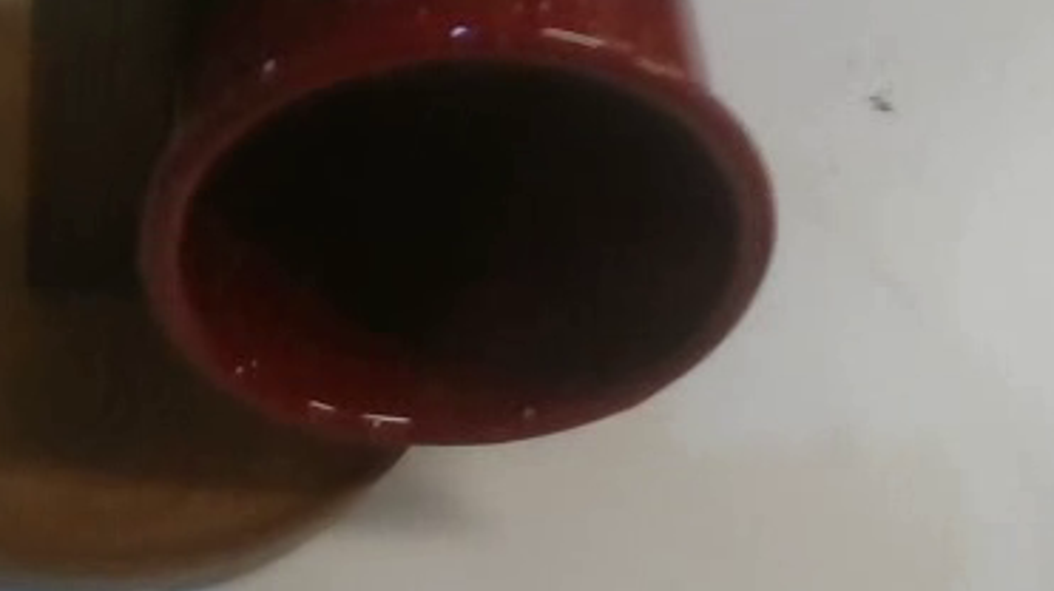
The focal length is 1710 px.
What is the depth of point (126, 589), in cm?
30.2
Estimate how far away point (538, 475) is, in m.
0.355
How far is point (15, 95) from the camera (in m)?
0.345
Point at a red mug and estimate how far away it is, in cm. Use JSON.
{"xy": [461, 208], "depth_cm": 33.9}
